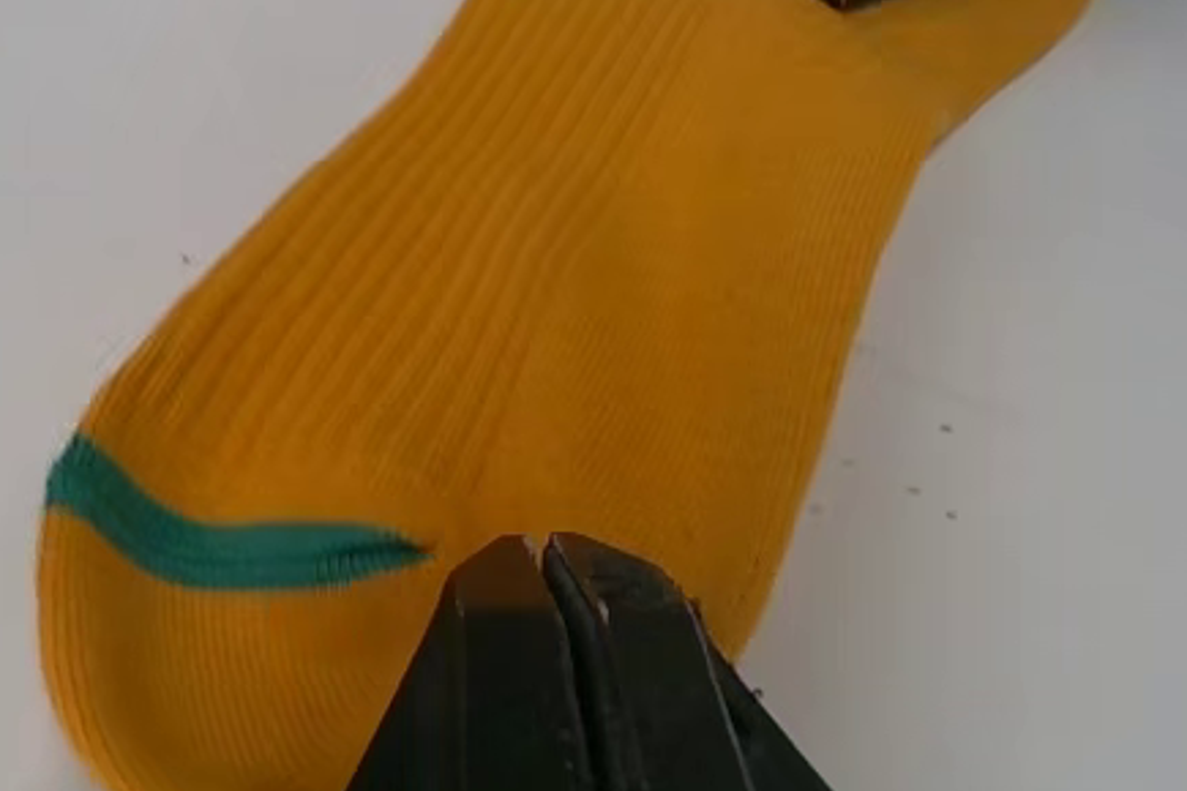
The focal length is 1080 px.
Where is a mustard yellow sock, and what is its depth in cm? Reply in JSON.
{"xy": [558, 301], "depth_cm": 12.5}
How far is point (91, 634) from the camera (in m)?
0.099
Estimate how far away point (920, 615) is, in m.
0.114
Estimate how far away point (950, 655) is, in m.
0.112
